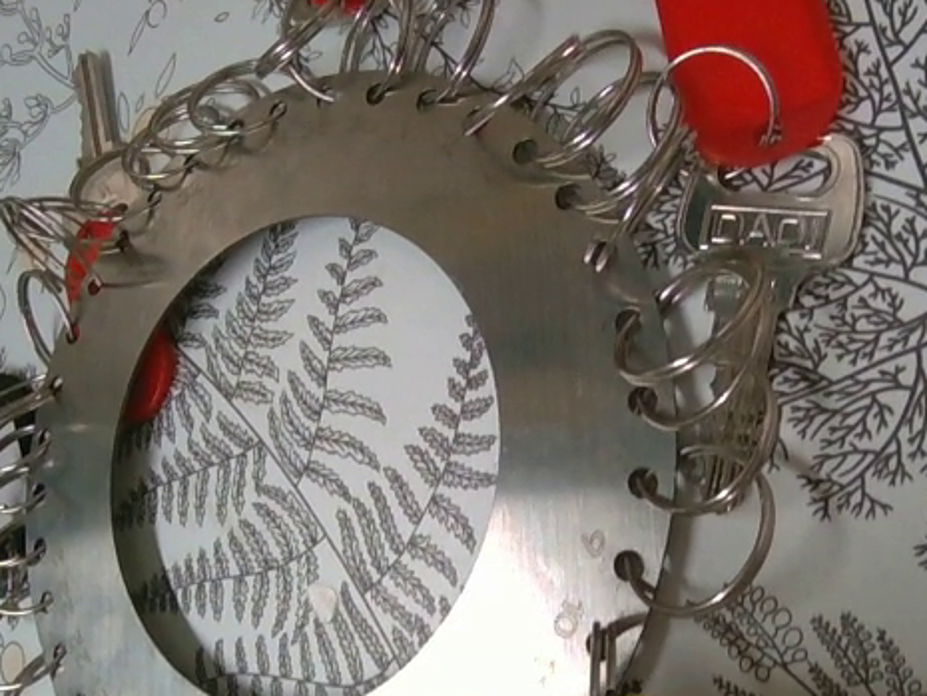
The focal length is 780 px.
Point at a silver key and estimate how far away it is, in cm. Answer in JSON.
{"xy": [764, 224], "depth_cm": 10.8}
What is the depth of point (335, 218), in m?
0.14
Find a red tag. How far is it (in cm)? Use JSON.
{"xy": [748, 42], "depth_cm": 10.6}
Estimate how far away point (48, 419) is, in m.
0.17
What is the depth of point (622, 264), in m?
0.11
